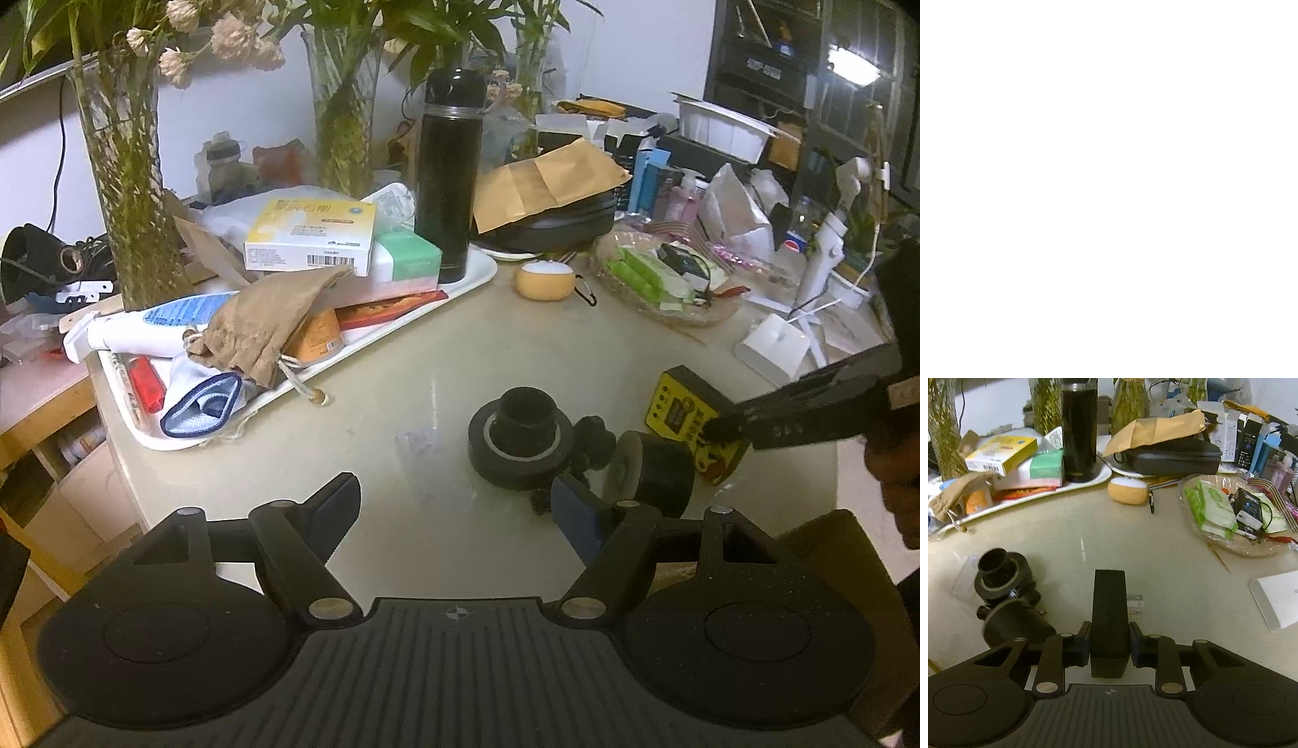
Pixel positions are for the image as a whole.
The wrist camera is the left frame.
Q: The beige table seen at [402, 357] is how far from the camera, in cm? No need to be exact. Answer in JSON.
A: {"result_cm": 38}
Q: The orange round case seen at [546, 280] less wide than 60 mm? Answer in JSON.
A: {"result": true}
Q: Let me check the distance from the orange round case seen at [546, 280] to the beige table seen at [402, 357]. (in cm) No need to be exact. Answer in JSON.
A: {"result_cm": 19}
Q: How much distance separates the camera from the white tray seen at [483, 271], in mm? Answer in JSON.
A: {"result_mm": 491}
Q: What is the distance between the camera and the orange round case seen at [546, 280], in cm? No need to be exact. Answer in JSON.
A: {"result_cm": 45}
